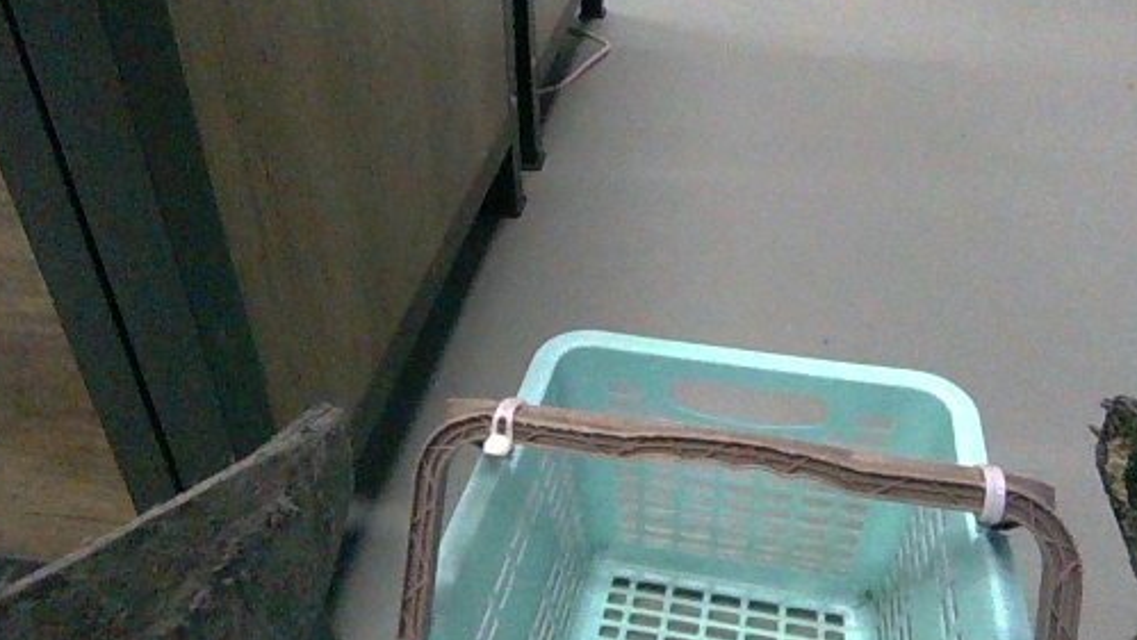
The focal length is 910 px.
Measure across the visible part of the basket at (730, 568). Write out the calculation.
Actual size ≈ 27.8 cm
Edges: (411, 552), (1074, 552)
Size in the image = 1074 - 411 = 663 px
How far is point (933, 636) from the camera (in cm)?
50.7
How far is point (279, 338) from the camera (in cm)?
51.2
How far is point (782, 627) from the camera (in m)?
0.641
